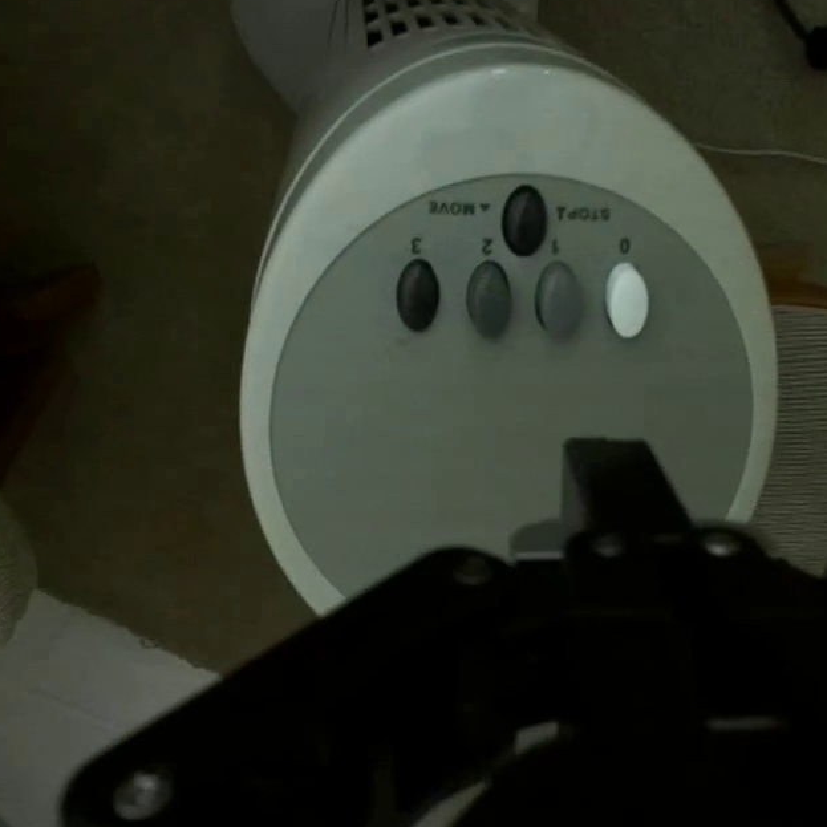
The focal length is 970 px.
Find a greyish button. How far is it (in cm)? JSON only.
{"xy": [487, 288], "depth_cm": 24.8}
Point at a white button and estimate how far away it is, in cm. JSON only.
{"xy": [628, 295], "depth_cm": 24.8}
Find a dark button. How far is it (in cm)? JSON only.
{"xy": [522, 211], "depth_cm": 24.4}
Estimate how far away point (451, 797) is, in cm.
11.6
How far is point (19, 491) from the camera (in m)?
1.137
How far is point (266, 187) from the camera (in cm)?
97.4
